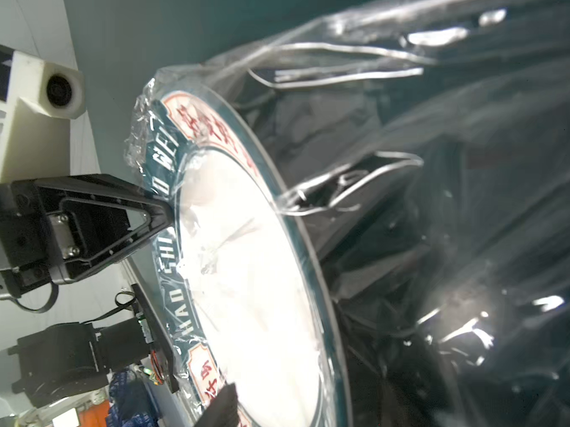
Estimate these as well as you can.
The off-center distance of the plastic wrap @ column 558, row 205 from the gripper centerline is 46 mm right.
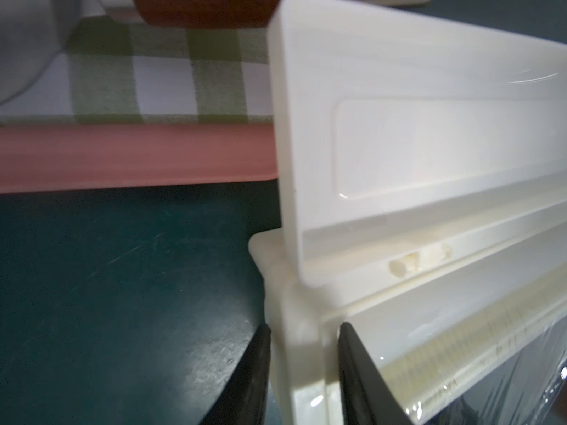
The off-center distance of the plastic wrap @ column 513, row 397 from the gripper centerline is 282 mm right.
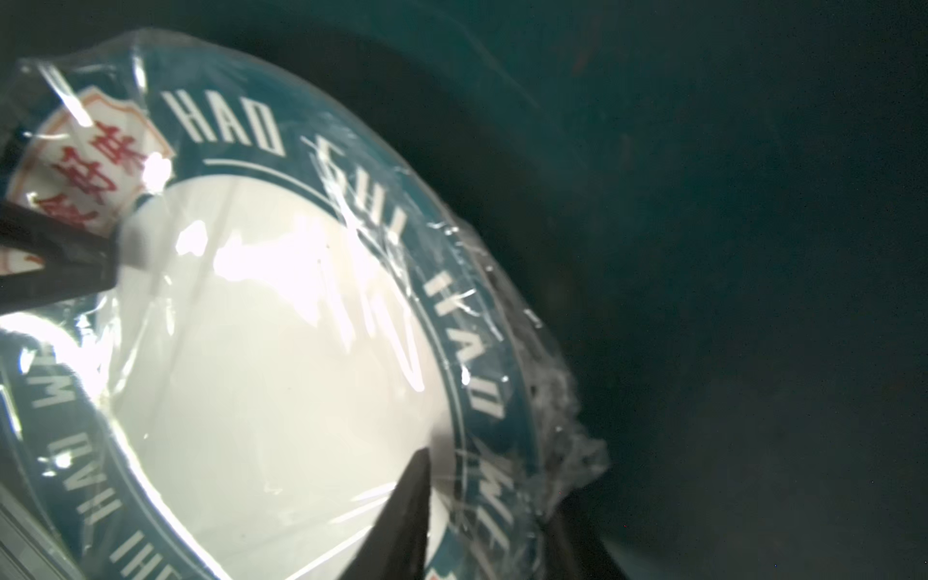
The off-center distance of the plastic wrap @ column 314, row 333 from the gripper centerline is 49 mm left.
